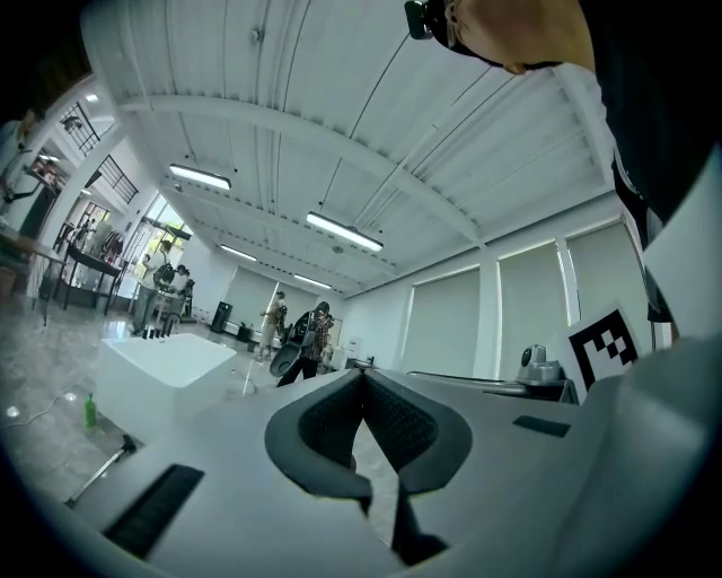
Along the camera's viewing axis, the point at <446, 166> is 4.6ft out.
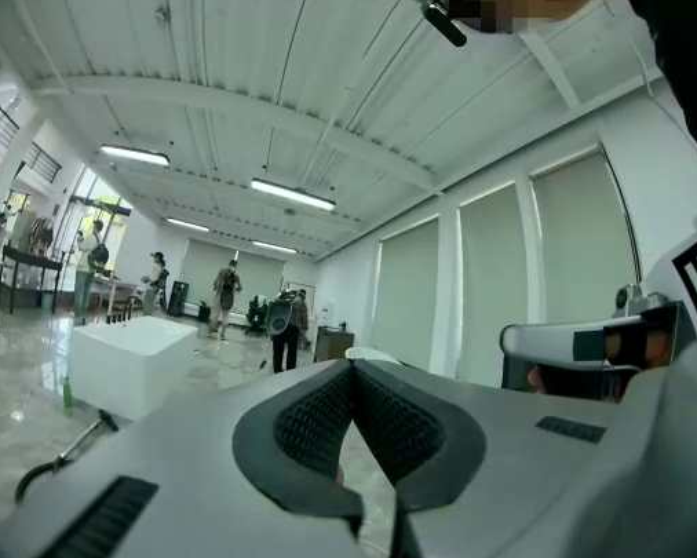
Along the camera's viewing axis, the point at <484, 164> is 5.7ft out.
